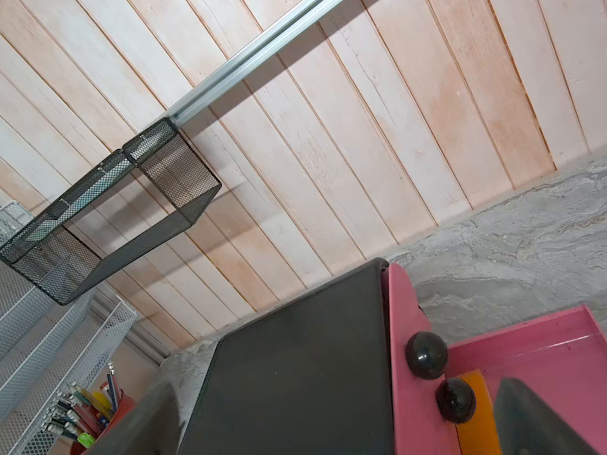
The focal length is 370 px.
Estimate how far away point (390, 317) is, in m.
0.287
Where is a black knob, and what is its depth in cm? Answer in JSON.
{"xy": [426, 349], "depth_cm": 26.7}
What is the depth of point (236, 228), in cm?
71.7
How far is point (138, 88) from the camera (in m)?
0.602
